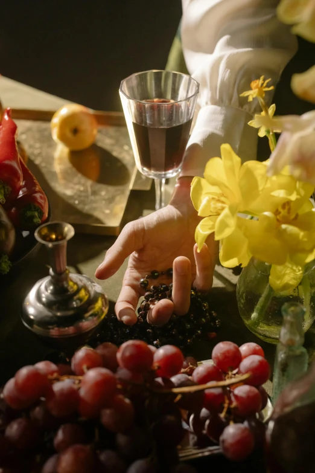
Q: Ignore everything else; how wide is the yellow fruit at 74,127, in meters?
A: That'd be about 0.052 meters.
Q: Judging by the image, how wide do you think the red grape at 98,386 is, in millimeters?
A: About 25 millimeters across.
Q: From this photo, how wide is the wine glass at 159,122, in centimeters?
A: 6.5 centimeters wide.
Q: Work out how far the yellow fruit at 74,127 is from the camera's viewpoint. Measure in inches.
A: Approximately 34.0 inches.
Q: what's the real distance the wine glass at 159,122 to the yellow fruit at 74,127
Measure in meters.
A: Just about 0.191 meters.
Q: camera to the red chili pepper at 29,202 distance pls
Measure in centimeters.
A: 70.2 centimeters, roughly.
